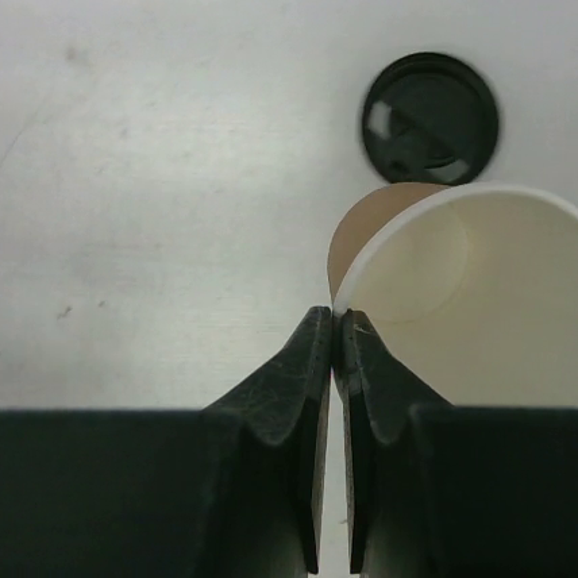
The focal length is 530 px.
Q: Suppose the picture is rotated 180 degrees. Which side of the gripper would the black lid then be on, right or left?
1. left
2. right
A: 1
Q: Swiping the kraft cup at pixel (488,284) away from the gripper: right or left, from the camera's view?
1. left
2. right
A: 2
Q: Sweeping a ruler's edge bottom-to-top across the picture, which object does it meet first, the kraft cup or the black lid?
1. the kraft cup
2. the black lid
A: 1
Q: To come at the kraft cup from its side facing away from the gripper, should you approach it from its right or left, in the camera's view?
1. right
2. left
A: 1
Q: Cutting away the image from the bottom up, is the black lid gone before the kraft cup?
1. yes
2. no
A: 2
